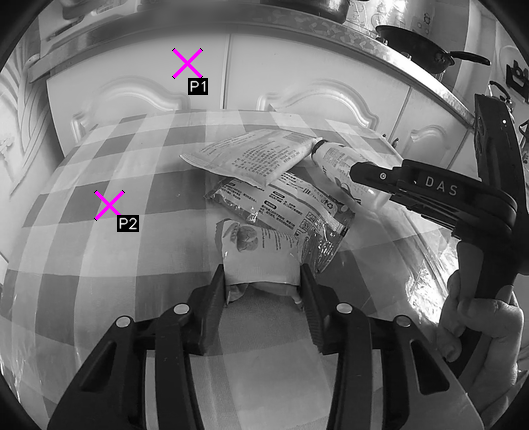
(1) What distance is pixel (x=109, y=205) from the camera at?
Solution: 15.2 centimetres
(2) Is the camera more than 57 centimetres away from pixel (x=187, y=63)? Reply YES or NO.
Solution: NO
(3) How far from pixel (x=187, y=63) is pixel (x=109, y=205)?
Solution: 26.5 centimetres
